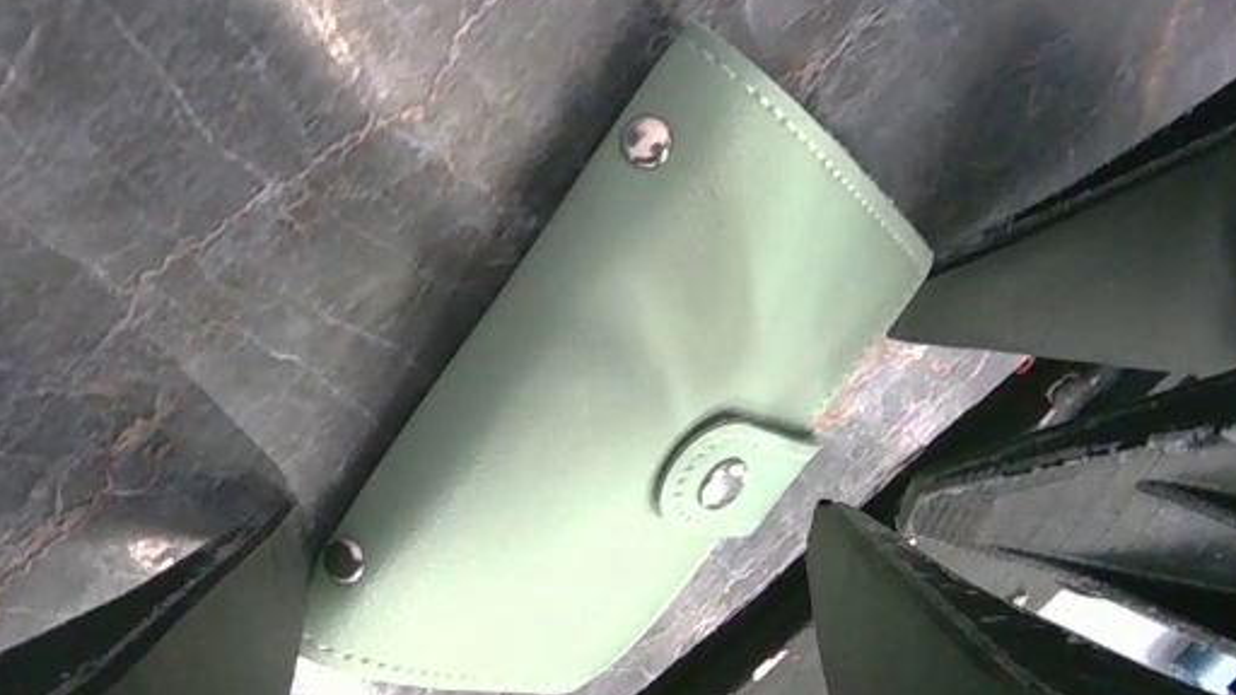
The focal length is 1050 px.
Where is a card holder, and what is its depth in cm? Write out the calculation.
Pixel: (607, 442)
Edge pixels: (437, 686), (823, 132)
Size in the image = sqrt((823 - 437)**2 + (686 - 132)**2) = 675 px
Real size ~ 10.3 cm
Depth = focal length * real size / size in the image = 1050 * 10.3 / 675 = 16.0 cm
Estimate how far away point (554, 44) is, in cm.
13.3
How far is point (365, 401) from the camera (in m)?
0.15
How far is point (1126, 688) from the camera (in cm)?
8.2
